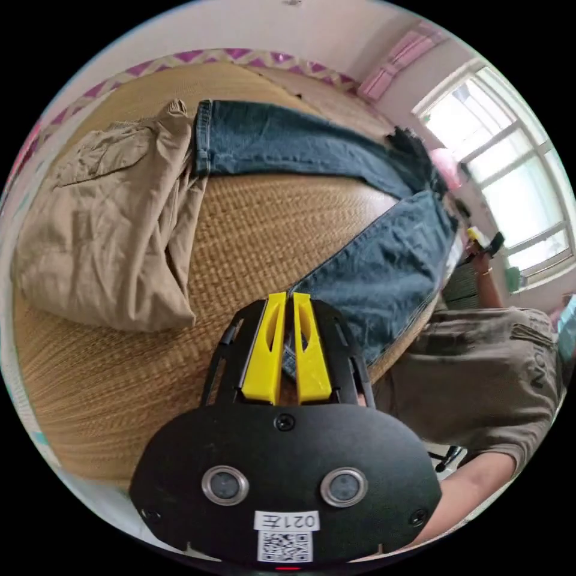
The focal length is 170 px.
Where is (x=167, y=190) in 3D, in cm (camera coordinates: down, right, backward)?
(-12.3, -14.7, -14.9)

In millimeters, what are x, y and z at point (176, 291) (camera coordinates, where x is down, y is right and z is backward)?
(-2, -115, -149)

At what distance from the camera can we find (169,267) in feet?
0.56

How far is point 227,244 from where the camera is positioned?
216mm

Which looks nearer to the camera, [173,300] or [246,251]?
[173,300]

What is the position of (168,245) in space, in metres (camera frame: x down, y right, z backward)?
(-0.059, -0.151, -0.175)

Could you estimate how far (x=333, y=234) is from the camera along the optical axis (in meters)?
0.28

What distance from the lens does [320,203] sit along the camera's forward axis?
0.29m

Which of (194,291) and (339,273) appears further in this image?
(339,273)

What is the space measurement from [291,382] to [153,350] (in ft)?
0.58

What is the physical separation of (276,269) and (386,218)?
12.73 inches

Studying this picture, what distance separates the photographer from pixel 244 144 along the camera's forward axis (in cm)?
24.7

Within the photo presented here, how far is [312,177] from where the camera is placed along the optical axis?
30.4 centimetres

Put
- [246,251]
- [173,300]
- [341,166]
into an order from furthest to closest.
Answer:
[341,166] > [246,251] > [173,300]

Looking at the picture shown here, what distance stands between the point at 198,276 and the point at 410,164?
103.7cm

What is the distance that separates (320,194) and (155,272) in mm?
307

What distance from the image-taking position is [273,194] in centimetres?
25.9

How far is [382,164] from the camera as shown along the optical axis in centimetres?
48.5

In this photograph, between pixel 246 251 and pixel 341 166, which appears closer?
pixel 246 251

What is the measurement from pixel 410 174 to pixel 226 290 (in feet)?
3.09

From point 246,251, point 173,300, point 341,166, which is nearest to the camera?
point 173,300

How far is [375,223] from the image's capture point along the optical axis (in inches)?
13.12

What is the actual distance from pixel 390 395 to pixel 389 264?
499mm
